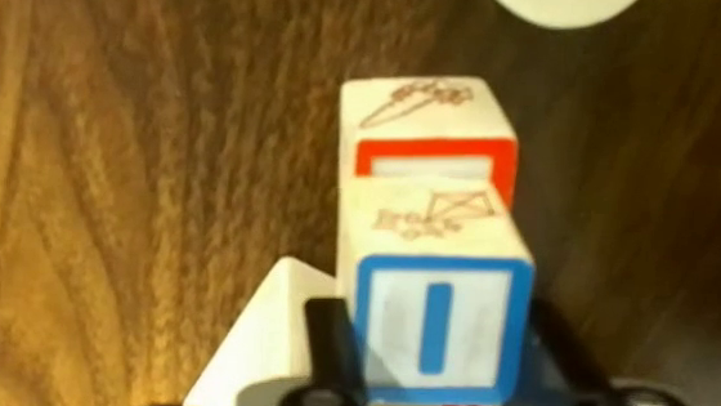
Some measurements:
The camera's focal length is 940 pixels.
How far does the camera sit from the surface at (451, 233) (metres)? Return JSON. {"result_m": 0.157}
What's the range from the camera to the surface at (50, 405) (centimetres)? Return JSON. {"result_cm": 23.6}
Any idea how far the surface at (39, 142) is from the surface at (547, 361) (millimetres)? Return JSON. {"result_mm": 118}
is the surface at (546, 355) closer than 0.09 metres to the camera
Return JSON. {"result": false}
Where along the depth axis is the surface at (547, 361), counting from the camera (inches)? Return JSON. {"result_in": 5.9}
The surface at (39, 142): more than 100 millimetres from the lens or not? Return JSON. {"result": true}
